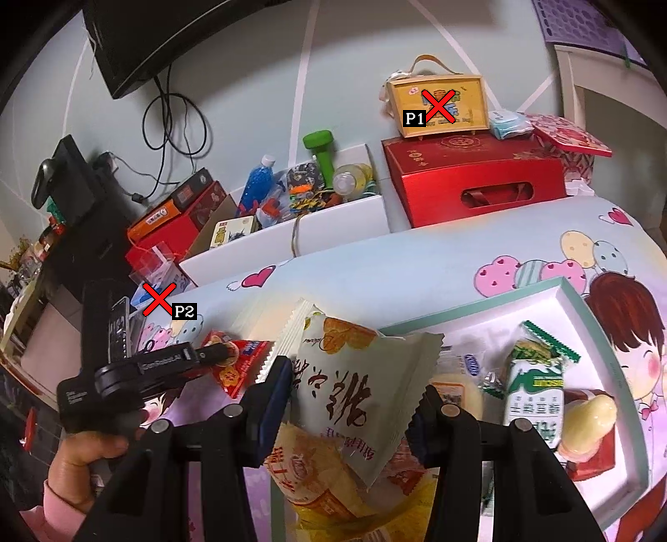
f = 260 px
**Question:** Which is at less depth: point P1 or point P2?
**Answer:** Point P1 is closer to the camera.

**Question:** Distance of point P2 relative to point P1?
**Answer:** ~74.9 centimeters

